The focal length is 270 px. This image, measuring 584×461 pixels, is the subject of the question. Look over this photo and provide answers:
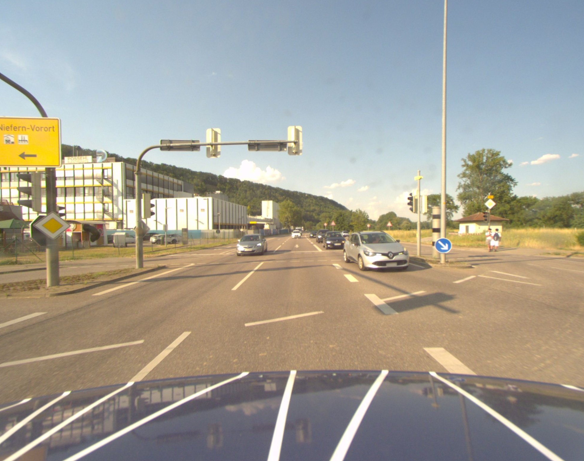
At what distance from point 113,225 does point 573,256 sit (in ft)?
250

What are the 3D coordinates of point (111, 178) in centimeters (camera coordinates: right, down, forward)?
(-4218, -1214, 6379)

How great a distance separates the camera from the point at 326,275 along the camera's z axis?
998 cm

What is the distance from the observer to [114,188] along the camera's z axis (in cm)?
6373

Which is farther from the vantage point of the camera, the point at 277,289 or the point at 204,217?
the point at 204,217

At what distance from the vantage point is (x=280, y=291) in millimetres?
7463

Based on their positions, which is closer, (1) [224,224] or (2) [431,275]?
(2) [431,275]

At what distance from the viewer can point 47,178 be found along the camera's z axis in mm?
65939

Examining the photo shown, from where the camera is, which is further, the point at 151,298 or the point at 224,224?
the point at 224,224

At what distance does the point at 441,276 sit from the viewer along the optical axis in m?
9.08

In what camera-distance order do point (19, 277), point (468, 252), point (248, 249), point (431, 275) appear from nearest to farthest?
point (431, 275) → point (19, 277) → point (248, 249) → point (468, 252)

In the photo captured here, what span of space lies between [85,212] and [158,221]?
1873 cm

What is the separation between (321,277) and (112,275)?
8477 mm

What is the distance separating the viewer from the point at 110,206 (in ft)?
209

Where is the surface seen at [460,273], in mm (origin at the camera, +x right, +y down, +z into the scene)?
(6269, 1608, 10036)

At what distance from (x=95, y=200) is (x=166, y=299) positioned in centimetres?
7231

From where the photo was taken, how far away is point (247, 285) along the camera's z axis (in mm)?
8450

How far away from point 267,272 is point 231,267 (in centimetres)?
282

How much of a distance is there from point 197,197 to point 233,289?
5722 centimetres

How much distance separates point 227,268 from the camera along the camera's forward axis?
12.8 meters

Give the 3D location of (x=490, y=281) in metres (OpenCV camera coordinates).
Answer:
(6.08, 1.56, 8.23)

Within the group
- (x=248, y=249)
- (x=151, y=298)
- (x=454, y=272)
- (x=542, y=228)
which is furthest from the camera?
(x=542, y=228)

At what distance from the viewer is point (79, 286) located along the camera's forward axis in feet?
28.4
